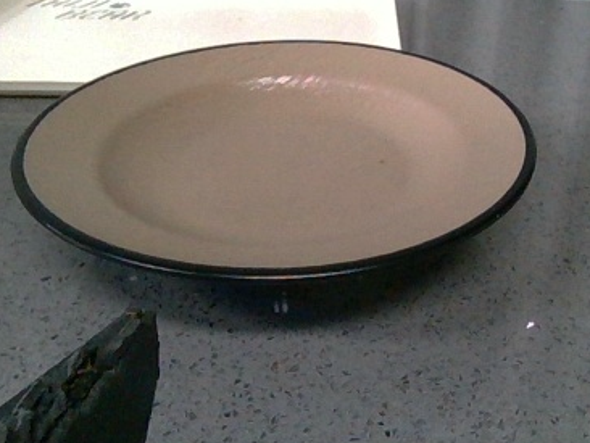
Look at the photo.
<question>Tell me how far into the scene the spot at (415, 147) sits, measured from the camera. [cm]</question>
<answer>31.4</answer>
<question>Depth of the spot at (429, 379) from the viewer? [cm]</question>
<answer>22.4</answer>
<question>How far off is the spot at (15, 12) from the spot at (529, 409)? [cm]</question>
<answer>59.5</answer>
<question>In this photo, does the spot at (145, 231) lie less than 10 cm from the point the shot was taken from? Yes or no?</question>
<answer>No</answer>
<question>What is the distance between the camera and the spot at (365, 324)? [cm]</question>
<answer>24.8</answer>
<question>depth from camera for the spot at (407, 153)
[cm]</question>
<answer>31.2</answer>
